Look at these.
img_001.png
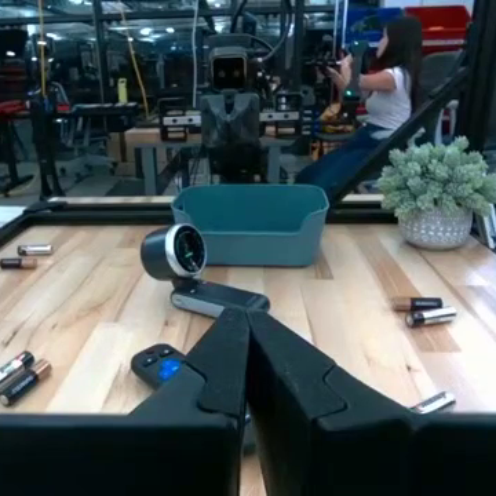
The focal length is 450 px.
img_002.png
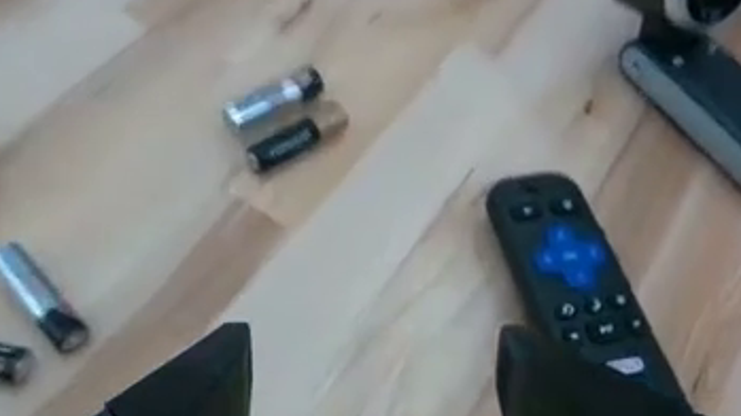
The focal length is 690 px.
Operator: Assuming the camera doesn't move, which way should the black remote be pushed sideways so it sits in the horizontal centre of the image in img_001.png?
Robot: right
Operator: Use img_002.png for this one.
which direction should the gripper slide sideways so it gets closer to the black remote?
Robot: right
